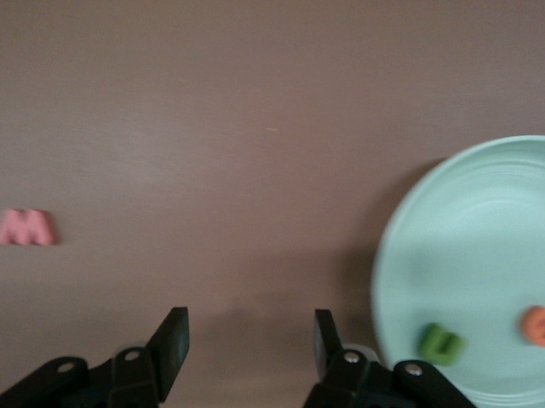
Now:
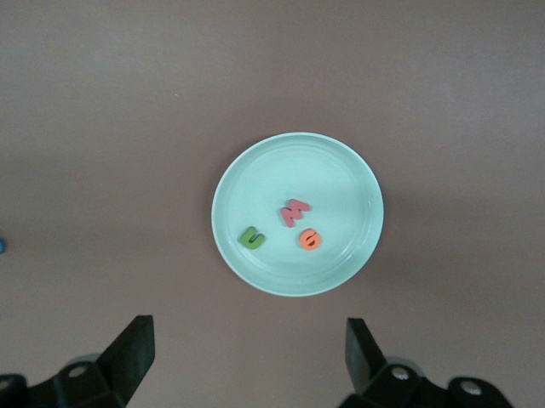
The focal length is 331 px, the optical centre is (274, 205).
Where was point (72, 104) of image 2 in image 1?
[112, 178]
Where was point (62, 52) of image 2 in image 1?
[93, 102]
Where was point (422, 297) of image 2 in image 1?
out of view
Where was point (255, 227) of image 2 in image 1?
[440, 323]
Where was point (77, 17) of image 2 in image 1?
[114, 49]
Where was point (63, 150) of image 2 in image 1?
[100, 255]
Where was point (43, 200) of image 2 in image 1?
[69, 347]
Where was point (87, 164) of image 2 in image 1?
[140, 270]
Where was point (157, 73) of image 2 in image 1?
[239, 103]
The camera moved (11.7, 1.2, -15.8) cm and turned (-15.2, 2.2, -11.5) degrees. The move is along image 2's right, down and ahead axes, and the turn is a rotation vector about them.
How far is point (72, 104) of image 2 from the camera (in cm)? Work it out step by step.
Same point in image 1: (112, 178)
Lens distortion: small
Corrected for the turn = (112, 178) rotated by (15.2, -2.2, 11.5) degrees = (102, 47)
Disparity in y = 47 - 104 = -57 px
Pixels from centre = 47 - 205 = -158 px
Depth = (focal length * move down - pixels from centre * move ahead) / disparity = (331 * 1.2 - (-158) * (-15.8)) / (-57) = (397.2 - 2496.4) / (-57) = -2099.2 / (-57) = 36.8 cm
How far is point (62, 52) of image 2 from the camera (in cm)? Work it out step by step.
Same point in image 1: (93, 102)
Lens distortion: small
Corrected for the turn = (93, 102) rotated by (15.2, -2.2, 11.5) degrees = (85, -53)
Disparity in y = -53 - 52 = -105 px
Pixels from centre = -53 - 205 = -258 px
Depth = (focal length * move down - pixels from centre * move ahead) / disparity = (331 * 1.2 - (-258) * (-15.8)) / (-105) = (397.2 - 4076.4) / (-105) = -3679.2 / (-105) = 35.0 cm
